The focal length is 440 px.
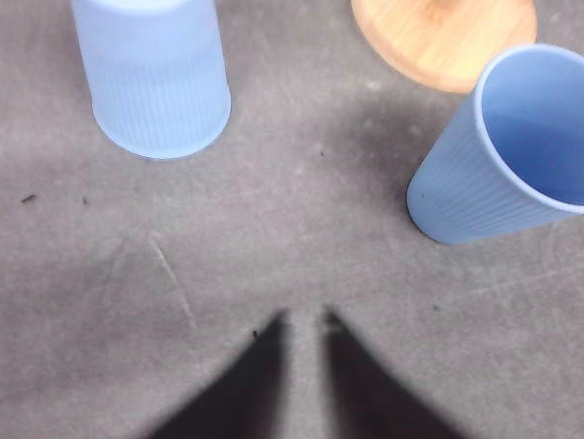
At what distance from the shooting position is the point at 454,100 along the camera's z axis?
327 mm

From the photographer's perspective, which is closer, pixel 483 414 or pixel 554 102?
pixel 554 102

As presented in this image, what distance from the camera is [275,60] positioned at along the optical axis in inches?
12.34

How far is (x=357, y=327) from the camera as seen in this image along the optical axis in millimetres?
261

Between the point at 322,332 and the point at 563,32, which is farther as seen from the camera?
the point at 563,32

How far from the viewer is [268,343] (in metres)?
0.101

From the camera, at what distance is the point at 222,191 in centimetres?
27.6

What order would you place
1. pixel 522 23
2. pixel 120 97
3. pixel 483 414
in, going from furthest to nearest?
pixel 522 23, pixel 483 414, pixel 120 97

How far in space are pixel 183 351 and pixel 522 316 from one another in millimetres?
208

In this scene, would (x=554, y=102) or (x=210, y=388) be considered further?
(x=554, y=102)

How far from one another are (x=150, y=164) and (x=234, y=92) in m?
0.074

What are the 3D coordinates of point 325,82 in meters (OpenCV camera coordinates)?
(0.024, -0.097, 0.314)

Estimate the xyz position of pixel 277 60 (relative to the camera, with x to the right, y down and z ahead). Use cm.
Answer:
(-1.0, -11.2, 31.4)

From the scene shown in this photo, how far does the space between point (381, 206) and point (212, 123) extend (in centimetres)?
11.9

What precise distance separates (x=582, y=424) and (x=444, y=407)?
0.292ft

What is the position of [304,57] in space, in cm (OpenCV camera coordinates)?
(0.9, -11.6, 31.8)

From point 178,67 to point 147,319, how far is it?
0.132 m

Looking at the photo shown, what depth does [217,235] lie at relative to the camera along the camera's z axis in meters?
0.266

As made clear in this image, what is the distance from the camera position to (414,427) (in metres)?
0.071

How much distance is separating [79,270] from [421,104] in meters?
0.249

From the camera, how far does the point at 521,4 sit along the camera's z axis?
352mm

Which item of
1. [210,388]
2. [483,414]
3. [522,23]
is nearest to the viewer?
[210,388]

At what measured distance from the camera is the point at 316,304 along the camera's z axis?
0.262 meters
